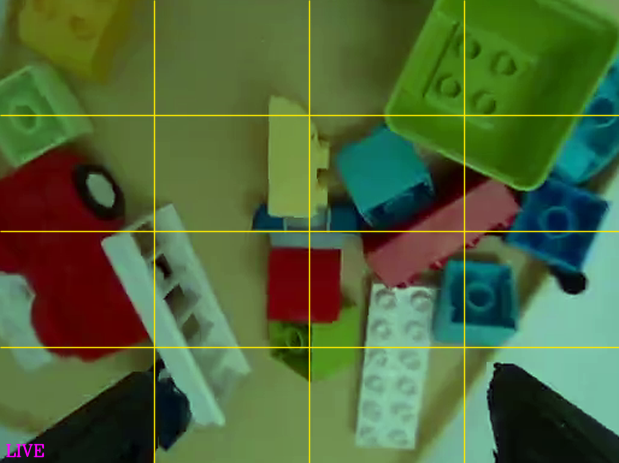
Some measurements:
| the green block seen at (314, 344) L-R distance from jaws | left by 0.005 meters |
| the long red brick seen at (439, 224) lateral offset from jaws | right by 0.048 meters |
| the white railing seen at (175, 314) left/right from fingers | left by 0.067 meters |
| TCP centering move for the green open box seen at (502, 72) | right by 0.069 meters and up by 0.045 meters |
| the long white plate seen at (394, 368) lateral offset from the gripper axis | right by 0.036 meters |
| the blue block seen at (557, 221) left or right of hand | right |
